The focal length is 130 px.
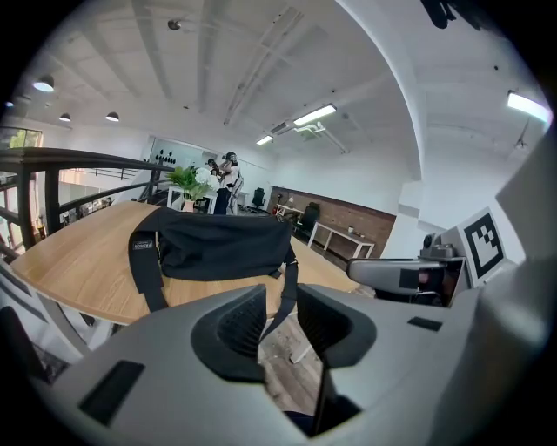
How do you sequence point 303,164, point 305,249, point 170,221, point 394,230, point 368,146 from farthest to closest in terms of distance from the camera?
point 303,164 → point 368,146 → point 394,230 → point 305,249 → point 170,221

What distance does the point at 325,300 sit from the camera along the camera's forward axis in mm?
77

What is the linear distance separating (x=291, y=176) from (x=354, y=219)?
9.861ft

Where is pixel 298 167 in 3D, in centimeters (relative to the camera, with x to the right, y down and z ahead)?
(73.7, -202.6, 472.6)

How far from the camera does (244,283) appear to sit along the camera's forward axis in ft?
1.100

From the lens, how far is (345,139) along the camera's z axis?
3.076 metres

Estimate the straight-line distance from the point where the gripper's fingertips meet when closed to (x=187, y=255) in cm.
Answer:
26.6

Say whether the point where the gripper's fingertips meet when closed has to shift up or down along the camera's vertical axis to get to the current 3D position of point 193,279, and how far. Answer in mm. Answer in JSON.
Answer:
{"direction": "down", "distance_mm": 89}

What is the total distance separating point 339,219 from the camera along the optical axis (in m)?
3.223

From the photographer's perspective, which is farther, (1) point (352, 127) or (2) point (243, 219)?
(1) point (352, 127)

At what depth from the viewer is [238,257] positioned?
13.97 inches

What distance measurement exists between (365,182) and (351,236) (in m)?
1.377

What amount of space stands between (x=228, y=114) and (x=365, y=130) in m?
4.395

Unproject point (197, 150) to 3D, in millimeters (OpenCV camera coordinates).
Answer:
(-3551, -3102, 4786)

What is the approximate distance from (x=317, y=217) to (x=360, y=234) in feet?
4.353

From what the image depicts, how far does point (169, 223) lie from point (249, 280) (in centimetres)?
25.4

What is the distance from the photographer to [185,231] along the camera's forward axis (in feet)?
0.865

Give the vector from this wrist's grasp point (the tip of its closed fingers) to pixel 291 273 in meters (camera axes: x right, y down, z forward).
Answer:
(0.035, 0.126, 0.325)

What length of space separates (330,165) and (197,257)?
4066mm

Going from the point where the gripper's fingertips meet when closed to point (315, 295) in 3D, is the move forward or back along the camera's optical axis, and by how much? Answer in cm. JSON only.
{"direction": "back", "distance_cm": 2.3}

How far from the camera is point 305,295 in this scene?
97 mm

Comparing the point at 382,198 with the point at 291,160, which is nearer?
the point at 382,198

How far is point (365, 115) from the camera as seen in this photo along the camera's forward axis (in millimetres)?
1932

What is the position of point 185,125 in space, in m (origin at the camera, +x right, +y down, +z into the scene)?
(-3.755, -3.870, 3.954)

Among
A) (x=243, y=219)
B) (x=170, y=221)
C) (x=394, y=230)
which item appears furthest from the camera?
(x=394, y=230)

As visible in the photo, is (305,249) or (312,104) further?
(312,104)

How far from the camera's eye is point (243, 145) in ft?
17.388
